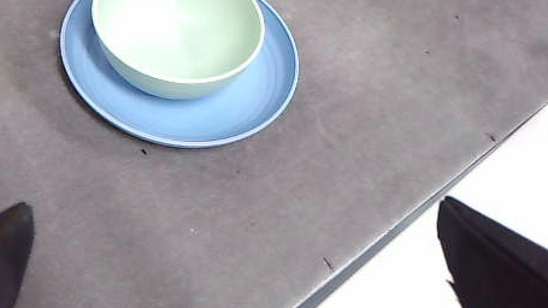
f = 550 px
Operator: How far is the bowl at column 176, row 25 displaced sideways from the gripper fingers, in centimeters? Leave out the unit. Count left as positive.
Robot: 5.7
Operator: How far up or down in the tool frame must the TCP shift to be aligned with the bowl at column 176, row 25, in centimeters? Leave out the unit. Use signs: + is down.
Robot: 5.4
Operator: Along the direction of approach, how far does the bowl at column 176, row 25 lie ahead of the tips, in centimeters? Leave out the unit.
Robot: 38.1
